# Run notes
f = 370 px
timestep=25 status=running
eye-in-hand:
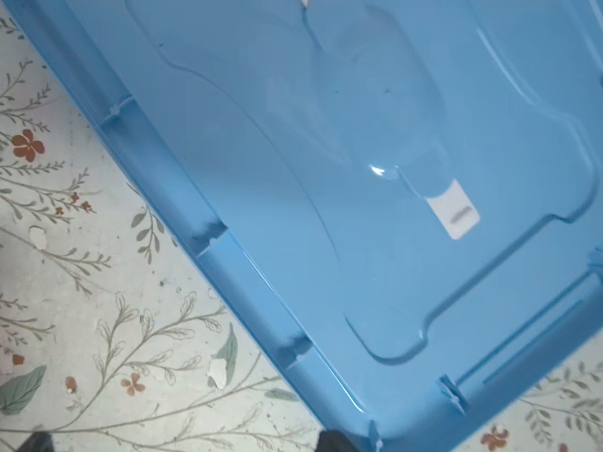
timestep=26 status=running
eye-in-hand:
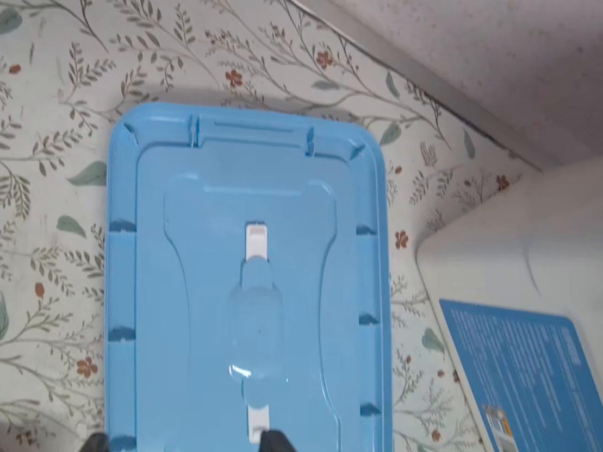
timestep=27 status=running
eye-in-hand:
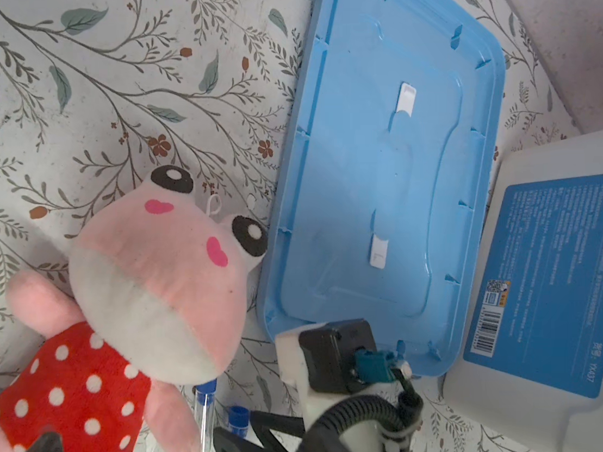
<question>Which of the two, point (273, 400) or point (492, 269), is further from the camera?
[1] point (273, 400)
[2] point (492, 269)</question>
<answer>2</answer>
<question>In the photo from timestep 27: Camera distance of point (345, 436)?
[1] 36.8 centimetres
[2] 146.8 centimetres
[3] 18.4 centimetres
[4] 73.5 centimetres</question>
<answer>3</answer>
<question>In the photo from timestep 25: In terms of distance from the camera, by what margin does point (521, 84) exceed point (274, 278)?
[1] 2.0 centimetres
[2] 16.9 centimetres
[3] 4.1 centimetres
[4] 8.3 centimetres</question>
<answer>3</answer>
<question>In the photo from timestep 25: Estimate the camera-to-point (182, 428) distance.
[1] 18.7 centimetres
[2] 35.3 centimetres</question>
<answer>1</answer>
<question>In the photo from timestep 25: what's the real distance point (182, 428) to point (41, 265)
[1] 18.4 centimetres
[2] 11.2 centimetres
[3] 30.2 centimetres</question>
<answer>2</answer>
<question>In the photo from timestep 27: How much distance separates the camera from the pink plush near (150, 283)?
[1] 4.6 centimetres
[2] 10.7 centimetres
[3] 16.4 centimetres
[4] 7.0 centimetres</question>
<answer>3</answer>
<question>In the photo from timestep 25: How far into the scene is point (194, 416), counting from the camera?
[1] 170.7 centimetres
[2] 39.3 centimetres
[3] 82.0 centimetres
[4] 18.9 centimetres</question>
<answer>4</answer>
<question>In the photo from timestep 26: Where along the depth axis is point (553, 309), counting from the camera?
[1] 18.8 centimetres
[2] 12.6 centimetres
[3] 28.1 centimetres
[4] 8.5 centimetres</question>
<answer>3</answer>
